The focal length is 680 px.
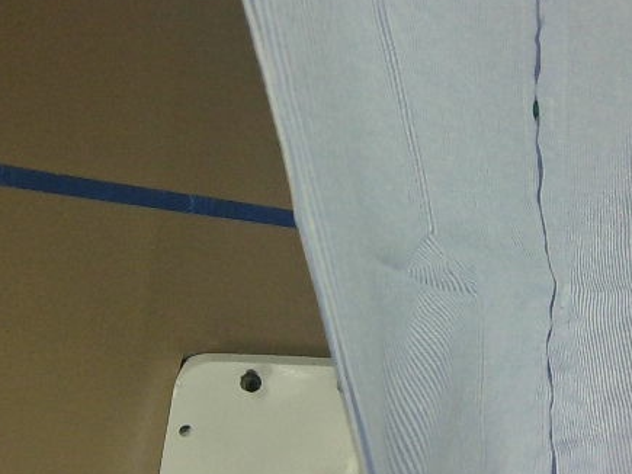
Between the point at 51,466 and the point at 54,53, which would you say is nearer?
the point at 54,53

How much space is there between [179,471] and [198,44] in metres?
0.22

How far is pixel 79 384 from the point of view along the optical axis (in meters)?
0.35

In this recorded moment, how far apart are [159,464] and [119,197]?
0.483 feet

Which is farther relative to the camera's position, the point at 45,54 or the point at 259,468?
the point at 259,468

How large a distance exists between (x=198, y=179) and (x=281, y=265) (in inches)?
2.61

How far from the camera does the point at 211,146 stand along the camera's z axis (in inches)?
13.80

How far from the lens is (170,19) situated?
0.33m

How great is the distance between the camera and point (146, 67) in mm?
331

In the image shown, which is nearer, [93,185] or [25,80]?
[25,80]

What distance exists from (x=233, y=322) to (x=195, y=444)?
0.07 meters

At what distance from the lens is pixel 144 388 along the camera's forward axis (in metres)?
0.36

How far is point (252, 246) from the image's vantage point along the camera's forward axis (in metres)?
0.37

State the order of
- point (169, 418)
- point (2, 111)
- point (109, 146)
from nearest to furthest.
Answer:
point (2, 111) → point (109, 146) → point (169, 418)

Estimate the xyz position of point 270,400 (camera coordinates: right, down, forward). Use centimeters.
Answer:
(-2.5, 9.0, 37.8)

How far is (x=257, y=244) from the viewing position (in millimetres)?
370

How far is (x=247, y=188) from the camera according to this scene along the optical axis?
361 millimetres

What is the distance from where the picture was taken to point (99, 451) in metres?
0.36

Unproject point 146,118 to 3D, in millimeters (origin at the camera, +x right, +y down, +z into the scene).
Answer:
(-84, -59, 337)

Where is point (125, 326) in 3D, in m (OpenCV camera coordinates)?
(-0.098, 0.046, 0.354)

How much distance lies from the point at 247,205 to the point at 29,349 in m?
0.13

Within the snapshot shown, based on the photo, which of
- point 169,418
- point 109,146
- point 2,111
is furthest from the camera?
point 169,418

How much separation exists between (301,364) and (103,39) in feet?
0.66
